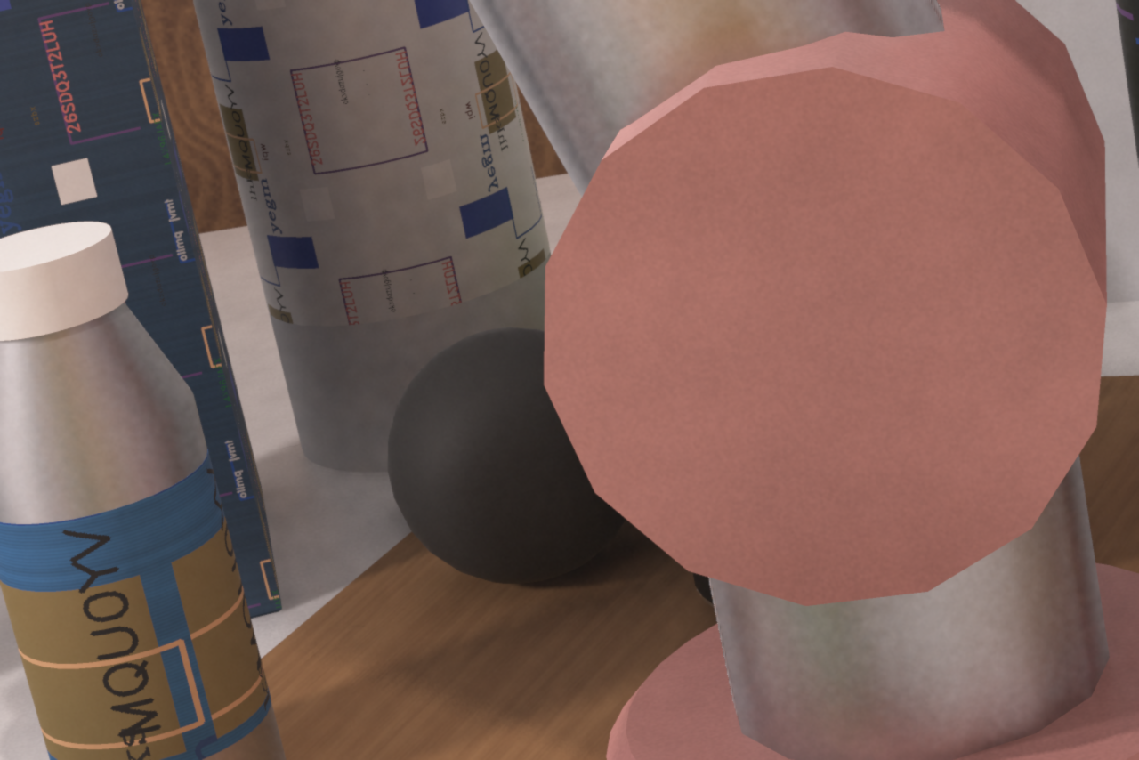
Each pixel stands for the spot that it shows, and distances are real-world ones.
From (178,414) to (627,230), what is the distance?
154 millimetres

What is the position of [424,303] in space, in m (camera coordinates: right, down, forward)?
(-0.036, -0.019, 0.697)

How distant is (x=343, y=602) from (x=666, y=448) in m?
0.243

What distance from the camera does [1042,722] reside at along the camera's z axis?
428 mm

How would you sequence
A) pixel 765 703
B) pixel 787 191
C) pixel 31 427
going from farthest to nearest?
pixel 31 427 → pixel 765 703 → pixel 787 191

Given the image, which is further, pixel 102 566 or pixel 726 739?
pixel 102 566

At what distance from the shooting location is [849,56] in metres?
0.385

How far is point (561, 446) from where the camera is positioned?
0.591 metres

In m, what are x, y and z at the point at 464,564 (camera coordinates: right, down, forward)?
(-0.023, 0.040, 0.605)

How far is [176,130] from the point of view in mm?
1054

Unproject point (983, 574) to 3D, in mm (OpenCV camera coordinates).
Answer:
(62, 29, 418)

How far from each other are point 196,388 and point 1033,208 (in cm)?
28.0

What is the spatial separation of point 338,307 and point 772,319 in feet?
1.051

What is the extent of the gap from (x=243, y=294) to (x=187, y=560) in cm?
39.5

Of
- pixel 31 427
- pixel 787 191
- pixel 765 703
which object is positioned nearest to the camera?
pixel 787 191

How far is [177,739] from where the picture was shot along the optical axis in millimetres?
525

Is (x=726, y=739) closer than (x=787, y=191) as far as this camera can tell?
No

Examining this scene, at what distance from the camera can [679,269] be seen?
1.283 feet

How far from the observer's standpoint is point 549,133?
421mm

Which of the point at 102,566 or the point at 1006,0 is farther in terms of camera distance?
the point at 102,566

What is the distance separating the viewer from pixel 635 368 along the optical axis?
0.397m

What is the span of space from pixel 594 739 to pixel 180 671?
8.1 centimetres

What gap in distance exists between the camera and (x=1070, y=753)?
0.419m
